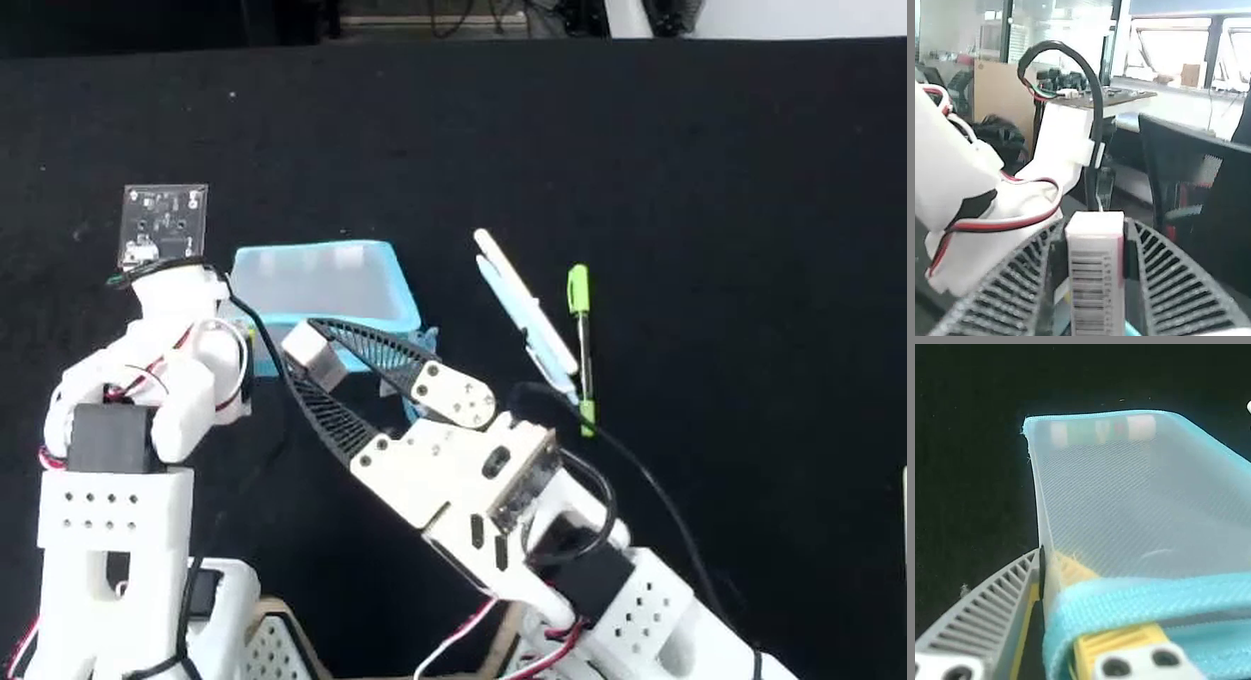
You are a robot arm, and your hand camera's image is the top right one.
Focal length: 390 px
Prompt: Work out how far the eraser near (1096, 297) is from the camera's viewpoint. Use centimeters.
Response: 13.1 centimeters

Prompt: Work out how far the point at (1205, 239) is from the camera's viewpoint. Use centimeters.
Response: 78.2 centimeters

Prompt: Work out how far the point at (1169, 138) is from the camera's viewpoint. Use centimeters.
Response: 77.9 centimeters

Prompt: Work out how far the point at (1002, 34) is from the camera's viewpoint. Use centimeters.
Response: 302.4 centimeters

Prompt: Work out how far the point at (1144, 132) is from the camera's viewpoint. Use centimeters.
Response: 86.3 centimeters

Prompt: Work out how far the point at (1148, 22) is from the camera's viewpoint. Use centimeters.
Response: 285.3 centimeters

